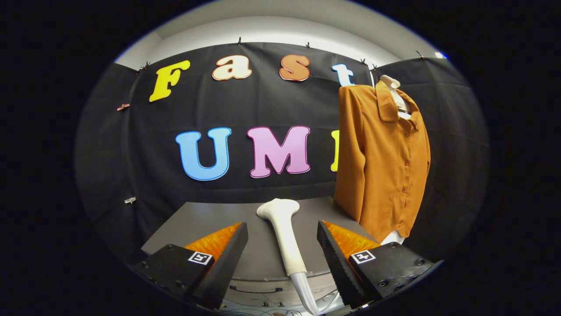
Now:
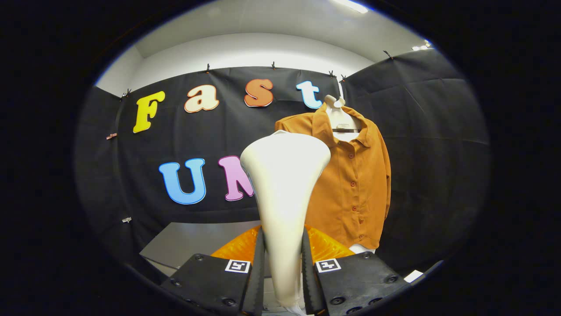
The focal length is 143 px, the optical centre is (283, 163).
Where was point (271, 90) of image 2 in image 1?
[307, 67]
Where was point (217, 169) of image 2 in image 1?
[245, 141]
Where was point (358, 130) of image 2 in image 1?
[409, 112]
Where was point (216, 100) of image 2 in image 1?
[249, 70]
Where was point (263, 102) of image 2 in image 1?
[299, 76]
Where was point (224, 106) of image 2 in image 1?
[257, 77]
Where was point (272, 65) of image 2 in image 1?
[307, 45]
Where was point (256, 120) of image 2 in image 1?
[291, 93]
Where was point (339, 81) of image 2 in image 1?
[370, 70]
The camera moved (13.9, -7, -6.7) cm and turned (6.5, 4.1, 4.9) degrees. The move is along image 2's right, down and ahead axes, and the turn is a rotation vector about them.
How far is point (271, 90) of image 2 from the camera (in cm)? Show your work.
In image 1: (307, 67)
Lens distortion: too large to triangulate
Estimated depth ≈ 94.0 cm
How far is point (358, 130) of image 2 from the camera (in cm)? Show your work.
In image 1: (409, 112)
Lens distortion: too large to triangulate
Estimated depth ≈ 44.5 cm
